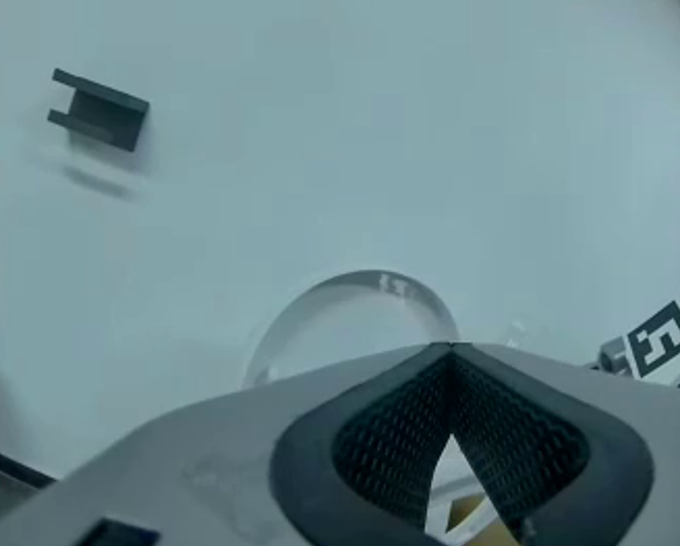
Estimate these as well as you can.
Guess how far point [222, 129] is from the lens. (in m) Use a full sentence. The depth of point [222, 129] is 0.558 metres.
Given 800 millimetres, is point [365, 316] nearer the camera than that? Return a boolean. true
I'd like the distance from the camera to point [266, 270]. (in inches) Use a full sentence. Point [266, 270] sits 25.6 inches from the camera.
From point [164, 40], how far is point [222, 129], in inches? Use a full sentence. The vector from point [164, 40] to point [222, 129] has a length of 8.3 inches.
